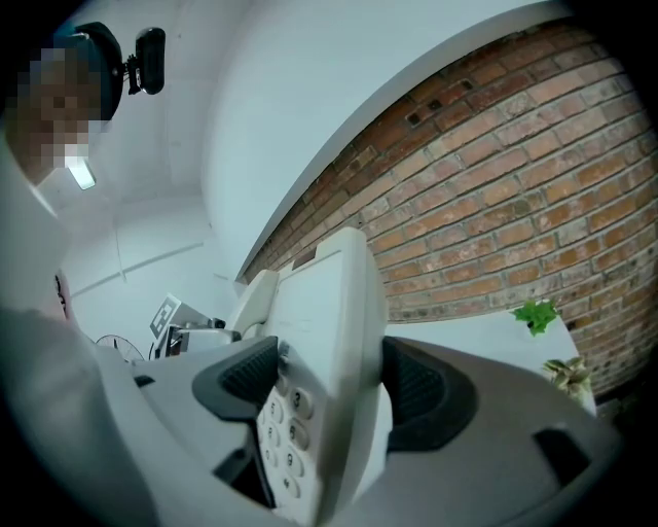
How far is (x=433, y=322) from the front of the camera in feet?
1.532

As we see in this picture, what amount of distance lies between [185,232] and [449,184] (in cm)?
280.3

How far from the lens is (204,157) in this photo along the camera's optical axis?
4.649 feet

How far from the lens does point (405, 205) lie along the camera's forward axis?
0.432m

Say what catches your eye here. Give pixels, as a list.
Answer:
- number keys (298, 435)

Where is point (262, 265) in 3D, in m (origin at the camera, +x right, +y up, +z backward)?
(-0.596, -0.034, -1.336)

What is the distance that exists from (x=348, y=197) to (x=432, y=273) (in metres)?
0.395

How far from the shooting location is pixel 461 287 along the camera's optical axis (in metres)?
0.383

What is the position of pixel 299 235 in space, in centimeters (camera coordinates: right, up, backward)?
(-15.9, 14.2, -83.1)

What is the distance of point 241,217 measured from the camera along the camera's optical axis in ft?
3.225

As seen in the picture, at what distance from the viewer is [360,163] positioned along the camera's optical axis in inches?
18.74

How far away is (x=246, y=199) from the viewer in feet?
2.752

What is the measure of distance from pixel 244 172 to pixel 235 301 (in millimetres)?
1732

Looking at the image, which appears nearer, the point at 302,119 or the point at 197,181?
the point at 302,119

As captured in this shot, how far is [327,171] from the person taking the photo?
0.573m

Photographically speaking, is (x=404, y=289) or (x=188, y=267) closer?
(x=404, y=289)

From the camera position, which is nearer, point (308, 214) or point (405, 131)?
point (405, 131)

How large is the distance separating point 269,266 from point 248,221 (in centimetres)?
43.5
